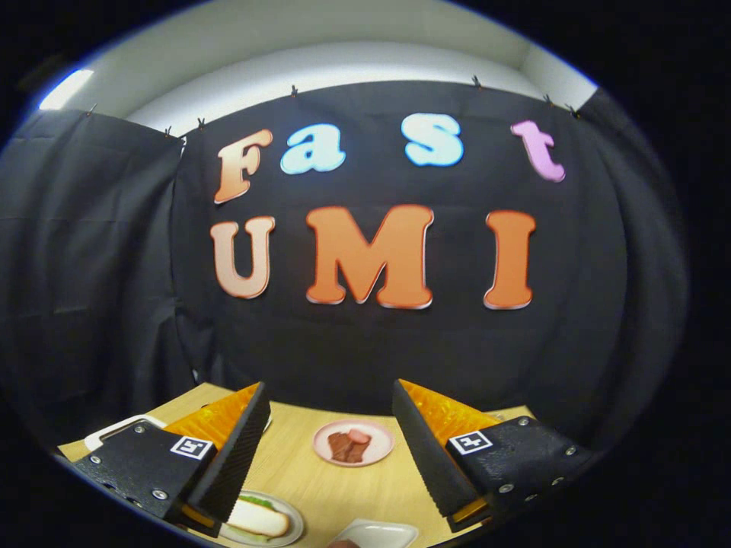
- What is the depth separation between the point at (347, 441) and the point at (367, 372), the farther of the two (cm)?
- The point at (367, 372) is farther by 26.3 cm.
- Next: the point at (186, 295) or the point at (299, 107), which is closer to the camera?
- The nearer one is the point at (299, 107).
- Where along the depth axis is the point at (164, 203), counting from the camera (cm)?
- It's about 85.7 cm away.
- Check whether the point at (436, 352) lies at a greater depth than the point at (275, 292).
- No
- Could you work out the distance between the point at (436, 352) and the point at (347, 441) (cm)?
- It's about 36.6 cm.
- I'd like to know the distance between the point at (275, 292) and the point at (367, 372). Give it in cm.
- Roughly 42.0 cm in a straight line.
